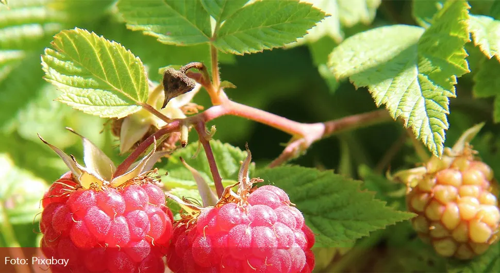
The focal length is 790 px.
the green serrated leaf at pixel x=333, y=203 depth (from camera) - 115 mm
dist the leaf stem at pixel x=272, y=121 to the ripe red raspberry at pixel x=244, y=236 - 30 mm
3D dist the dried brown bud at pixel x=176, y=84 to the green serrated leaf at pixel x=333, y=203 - 32 mm
